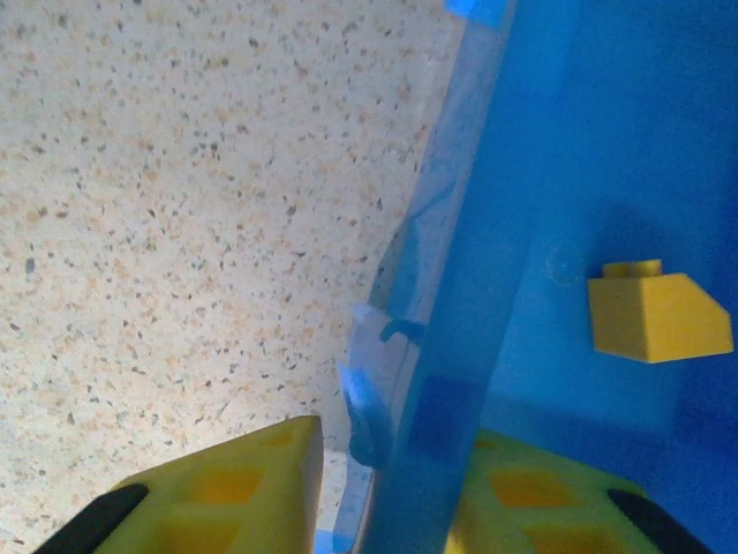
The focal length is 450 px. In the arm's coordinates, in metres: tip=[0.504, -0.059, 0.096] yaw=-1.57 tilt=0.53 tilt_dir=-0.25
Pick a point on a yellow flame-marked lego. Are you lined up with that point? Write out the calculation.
Yellow flame-marked lego: at (652, 316)
Where the gripper would land: (375, 441)
Offset right in the image ≈ 0.100 m
Offset up in the image ≈ 0.024 m
Image right, in the arm's axes = (cos(yaw), sin(yaw)) = (cos(-1.57), sin(-1.57)) = (0.001, -1.000)
Image up, in the arm's axes = (-sin(yaw), cos(yaw)) = (1.000, 0.001)
Move = offset right * image right + offset up * image up = 0.100 * (0.001, -1.000) + 0.024 * (1.000, 0.001) = (0.024, -0.100) m
New position = tip + move = (0.504, -0.059) + (0.024, -0.100) = (0.528, -0.159) m
Distance to move = sqrt(0.024^2 + (-0.100)^2) = 0.103 m
Lined up (within 0.02 m)? 0.103 >= 0.02, so no
